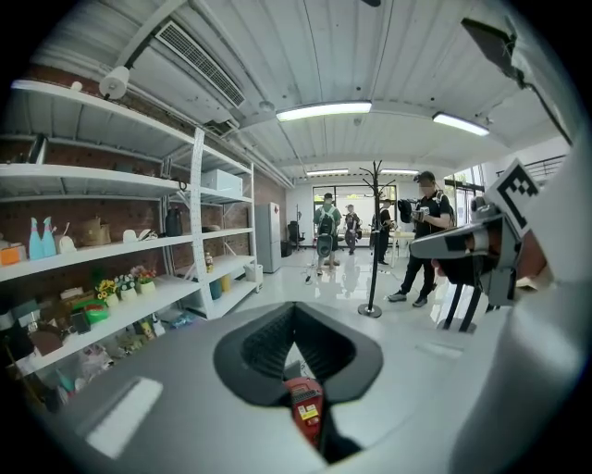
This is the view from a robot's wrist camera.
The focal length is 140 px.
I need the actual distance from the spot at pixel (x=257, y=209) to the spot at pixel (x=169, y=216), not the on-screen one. They're about 1.92m apart.
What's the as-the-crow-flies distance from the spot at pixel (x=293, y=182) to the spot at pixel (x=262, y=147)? I get 2.51m.
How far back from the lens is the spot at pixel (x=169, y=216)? Roughly 0.82m.
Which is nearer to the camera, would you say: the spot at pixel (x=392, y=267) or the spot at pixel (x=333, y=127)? The spot at pixel (x=333, y=127), I think.
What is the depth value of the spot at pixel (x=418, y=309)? About 1.26m from the camera.
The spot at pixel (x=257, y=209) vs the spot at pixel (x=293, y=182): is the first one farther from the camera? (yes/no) no
